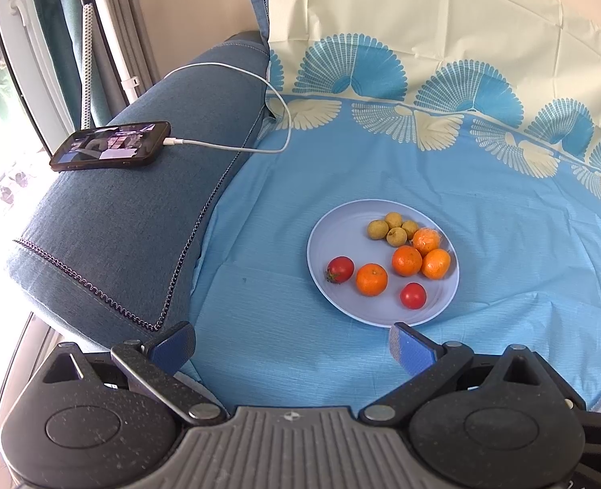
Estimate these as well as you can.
How far is point (180,31) from where the picture was taken (millimetres)? Roughly is fine. Tell me briefly. Estimated at 705 mm.
How far is point (243,226) from where the picture was taken (millimetres)? Roughly is fine. Tell me briefly. Estimated at 412 mm.
How far is point (232,138) from where the picture was taken (millimetres)? Roughly is fine. Tell me briefly. Estimated at 441 mm.
